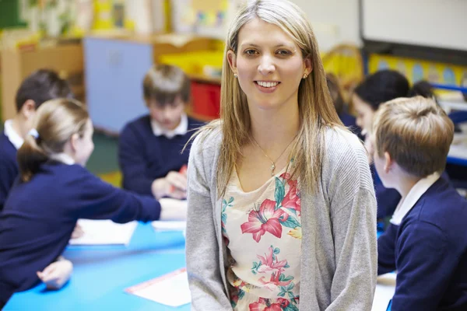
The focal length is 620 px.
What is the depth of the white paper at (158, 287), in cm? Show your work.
Edge pixels: (126, 291), (186, 271)
Physical span ≈ 19.4 cm
Span in the image = √((186 − 126)² + (291 − 271)²) = 63 px
Depth = focal length × physical span ÷ span in the image = 620 × 19.4 ÷ 63 = 190.9 cm
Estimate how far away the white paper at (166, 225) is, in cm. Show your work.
Edge pixels: (152, 225), (186, 225)
Physical span ≈ 13.2 cm
Span in the image = 186 − 152 = 34 px
Depth = focal length × physical span ÷ span in the image = 620 × 13.2 ÷ 34 = 240.7 cm
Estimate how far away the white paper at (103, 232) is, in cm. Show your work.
Edge pixels: (71, 238), (131, 238)
Physical span ≈ 22.8 cm
Span in the image = 131 − 71 = 60 px
Depth = focal length × physical span ÷ span in the image = 620 × 22.8 ÷ 60 = 235.6 cm
